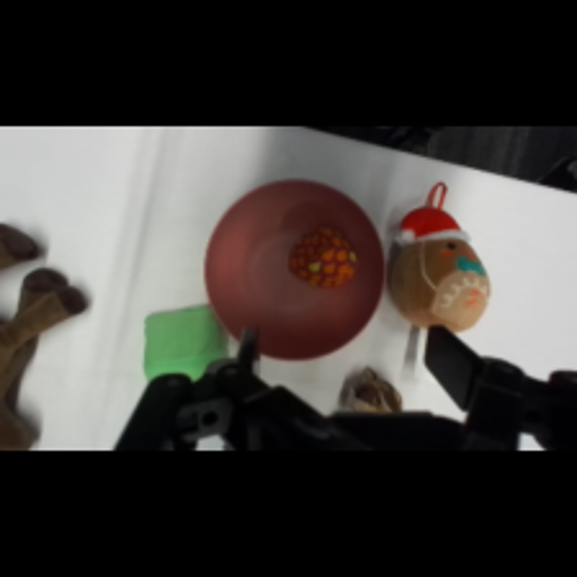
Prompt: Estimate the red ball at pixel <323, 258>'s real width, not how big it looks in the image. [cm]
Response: Approximately 6 centimeters.

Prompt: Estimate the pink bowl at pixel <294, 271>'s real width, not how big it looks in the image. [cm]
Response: Approximately 17 centimeters.

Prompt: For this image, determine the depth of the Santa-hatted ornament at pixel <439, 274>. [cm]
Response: Approximately 30 centimeters.

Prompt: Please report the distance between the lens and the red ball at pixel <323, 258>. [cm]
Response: Approximately 31 centimeters.

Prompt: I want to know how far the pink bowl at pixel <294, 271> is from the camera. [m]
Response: Approximately 0.33 meters.

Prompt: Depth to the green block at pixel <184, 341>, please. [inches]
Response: Approximately 12 inches.

